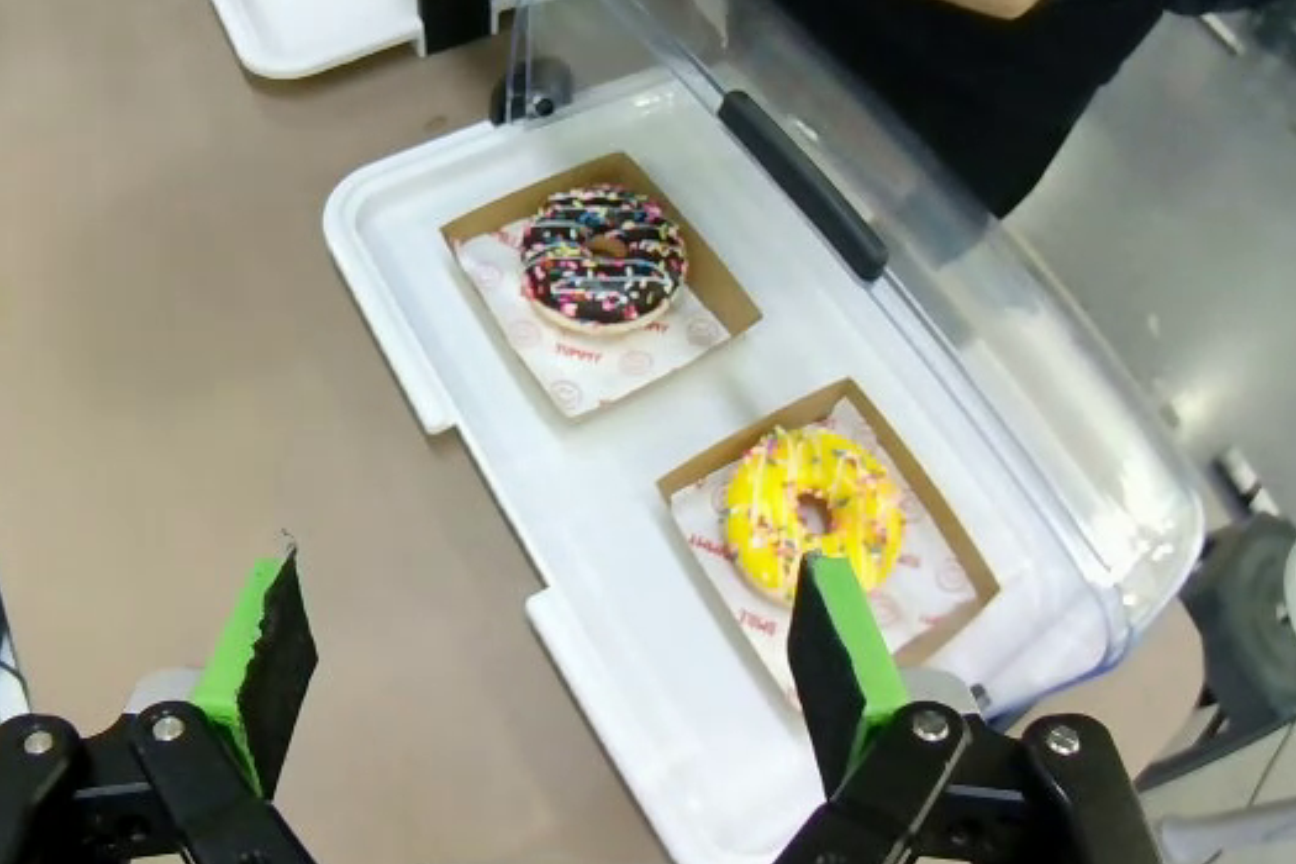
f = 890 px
Input: the spot where the sprinkled chocolate donut near [606, 262] is: what camera-relative move (left/right, up/down, forward/back) gets the white tray near [709, 749] there? Answer in meters. Roughly is fine.
Output: Left 0.04 m; up 0.23 m; forward 0.10 m
Input: In terms of the image's left and right, which way does the yellow donut near [808, 470] go to reach the sprinkled chocolate donut near [606, 262]?
Output: Left
Input: With the yellow donut near [808, 470] as the reference, is the white tray near [709, 749] down or up on screen?
Output: Down
Input: The gripper's maximum opening is 0.19 m. Is the sprinkled chocolate donut near [606, 262] too wide to go between the fingers? Yes or no?
Output: No
